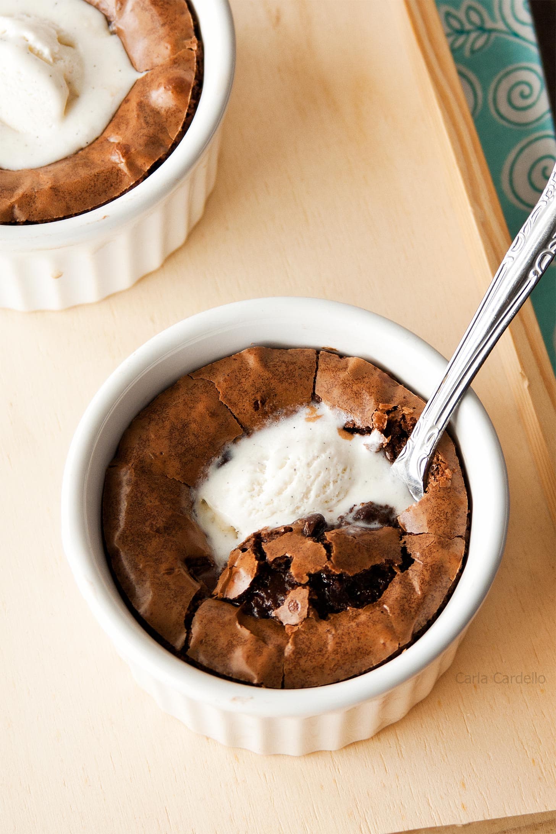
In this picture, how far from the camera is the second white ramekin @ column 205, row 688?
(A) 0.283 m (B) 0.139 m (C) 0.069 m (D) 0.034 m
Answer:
A
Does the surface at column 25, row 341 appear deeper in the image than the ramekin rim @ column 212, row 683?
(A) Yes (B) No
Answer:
A
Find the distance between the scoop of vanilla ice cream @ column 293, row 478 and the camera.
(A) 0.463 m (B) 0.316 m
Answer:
B
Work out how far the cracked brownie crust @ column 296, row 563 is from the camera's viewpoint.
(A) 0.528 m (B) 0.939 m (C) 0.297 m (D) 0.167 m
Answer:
C
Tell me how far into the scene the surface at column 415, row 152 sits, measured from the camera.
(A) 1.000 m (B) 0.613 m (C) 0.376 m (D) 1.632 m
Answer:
C
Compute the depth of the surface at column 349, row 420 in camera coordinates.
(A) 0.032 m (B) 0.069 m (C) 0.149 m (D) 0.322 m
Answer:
D
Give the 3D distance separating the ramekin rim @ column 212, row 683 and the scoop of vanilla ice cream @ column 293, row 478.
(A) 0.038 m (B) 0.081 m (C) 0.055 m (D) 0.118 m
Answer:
C
